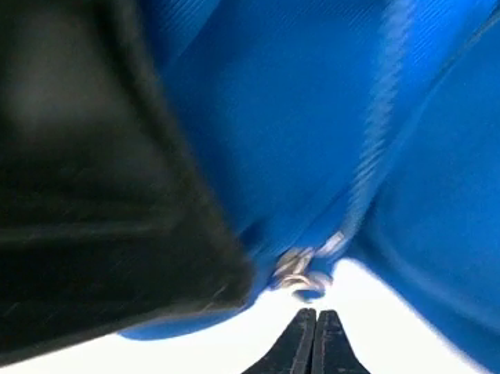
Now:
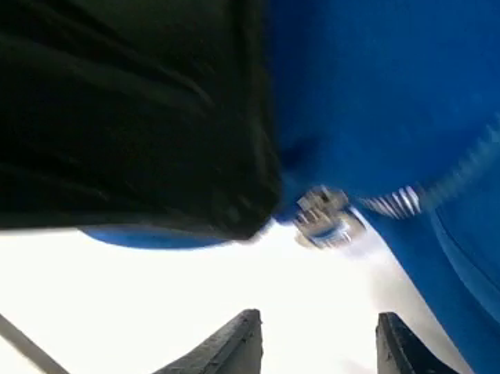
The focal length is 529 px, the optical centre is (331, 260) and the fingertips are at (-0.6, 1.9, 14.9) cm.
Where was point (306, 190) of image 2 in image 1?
[279, 255]
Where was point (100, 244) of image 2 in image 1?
[141, 342]
